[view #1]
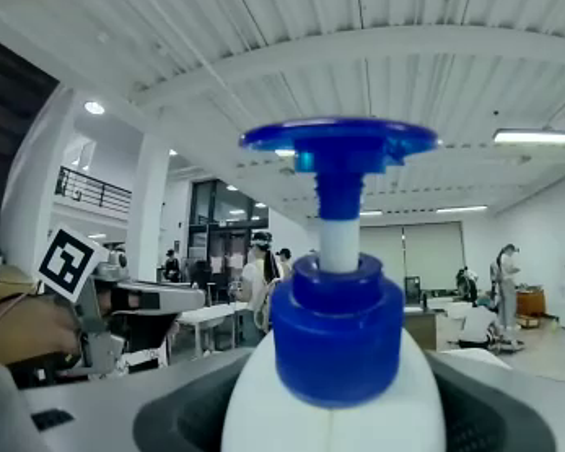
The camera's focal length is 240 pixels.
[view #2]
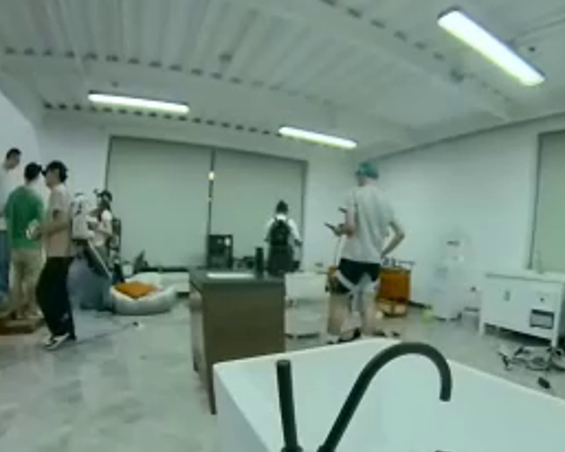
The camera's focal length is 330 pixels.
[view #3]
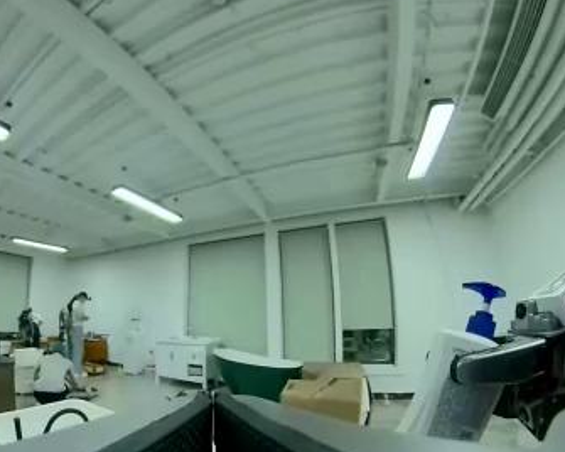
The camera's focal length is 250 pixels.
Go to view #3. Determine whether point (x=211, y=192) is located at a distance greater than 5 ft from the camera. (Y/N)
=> Y.
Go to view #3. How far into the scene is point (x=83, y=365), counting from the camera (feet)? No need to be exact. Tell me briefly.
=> Estimated at 11 ft.
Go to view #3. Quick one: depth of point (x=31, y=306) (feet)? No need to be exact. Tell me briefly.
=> 11 ft or so.
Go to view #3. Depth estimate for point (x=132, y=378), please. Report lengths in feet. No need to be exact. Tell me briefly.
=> About 11 ft.
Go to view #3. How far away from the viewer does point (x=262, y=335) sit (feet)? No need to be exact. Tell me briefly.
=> 13 ft, roughly.
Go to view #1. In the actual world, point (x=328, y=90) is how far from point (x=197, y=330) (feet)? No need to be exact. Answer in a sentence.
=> It's about 9 ft.
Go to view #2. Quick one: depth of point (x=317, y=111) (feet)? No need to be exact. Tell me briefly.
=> 16 ft.
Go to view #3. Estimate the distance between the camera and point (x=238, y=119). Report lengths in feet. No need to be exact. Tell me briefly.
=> Maybe 7 ft.
